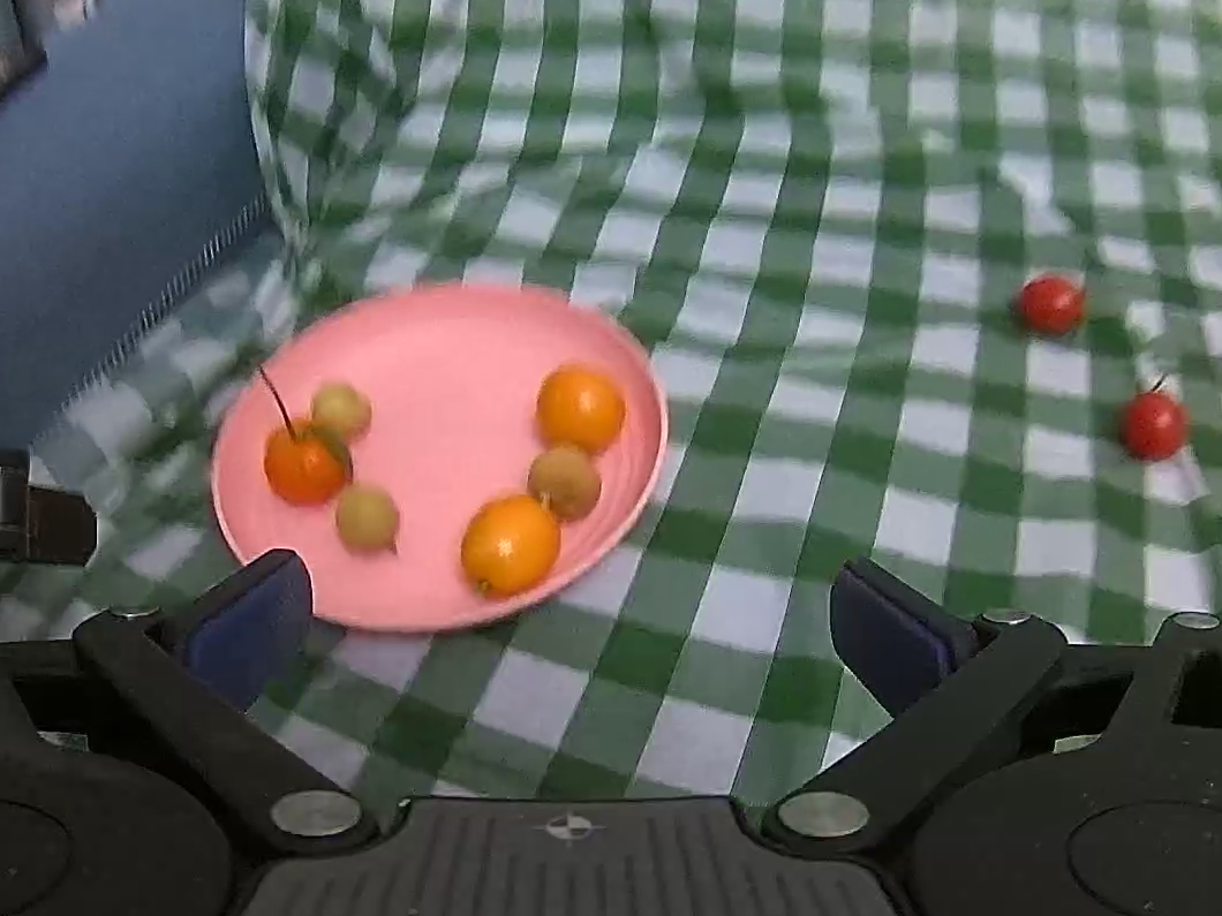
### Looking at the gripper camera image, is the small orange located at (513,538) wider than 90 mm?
Nope

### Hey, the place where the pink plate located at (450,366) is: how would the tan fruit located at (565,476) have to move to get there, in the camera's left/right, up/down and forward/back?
56 mm left / 42 mm up / 79 mm forward

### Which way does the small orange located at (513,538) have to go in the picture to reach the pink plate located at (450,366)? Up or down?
Up

